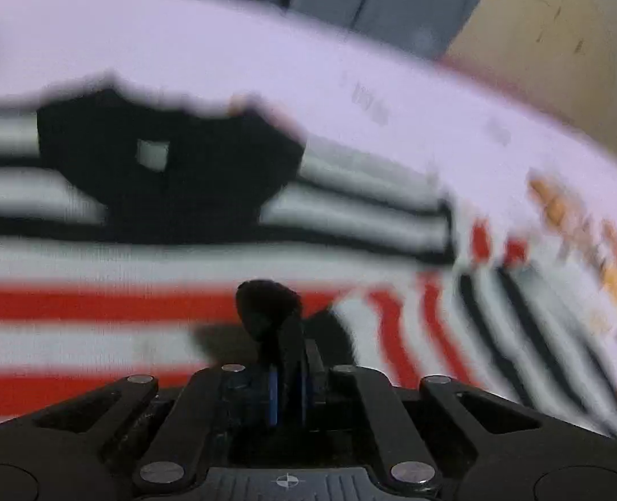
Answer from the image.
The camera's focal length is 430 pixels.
Q: I need to know: is the small white sweater at 59,297 over 13 in from the camera?
A: nope
Q: ok so the black collar at 174,160 and the cream cupboard at 574,23, which one is further away from the camera in this shot
A: cream cupboard
Q: Give me the direct distance from the surface at 243,204 to the black collar at 174,160. In inches, please. Roughly is fine. Just the number.
A: 2
Q: Calculate the distance from the cream cupboard at 574,23 to the small white sweater at 59,297. In inches, please. Roughly is fine. Just the number.
A: 88
Q: How much distance separates the camera from the surface at 481,330? In inches, please. Roughly is fine. Just the number.
A: 10
Q: depth from camera for the surface at 335,312
In inches, please. Roughly is fine. Just the number.
A: 8
Q: Depth of the surface at 477,498 from the viewer? In inches, please. Roughly is fine. Just the number.
A: 2
